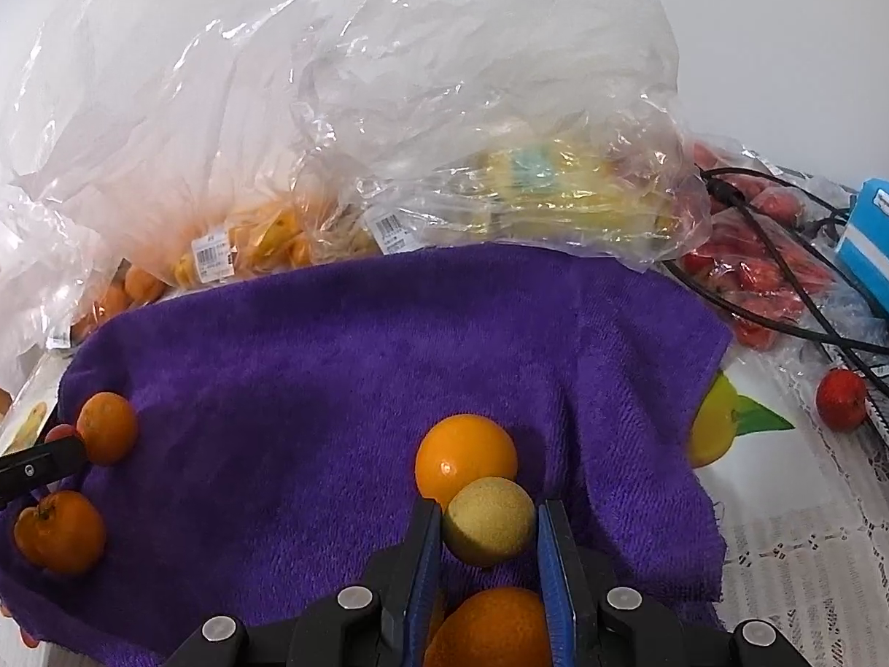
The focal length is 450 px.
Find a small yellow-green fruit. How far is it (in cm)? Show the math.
Pixel: (488, 530)
Edge pixels: (449, 549), (529, 496)
Span in the image = √((529 − 449)² + (549 − 496)²) = 96 px
Physical span ≈ 2.5 cm
Depth = focal length × physical span / span in the image = 450 × 2.5 / 96 = 11.7 cm
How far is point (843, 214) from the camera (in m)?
0.222
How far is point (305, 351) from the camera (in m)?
0.227
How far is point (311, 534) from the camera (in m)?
0.155
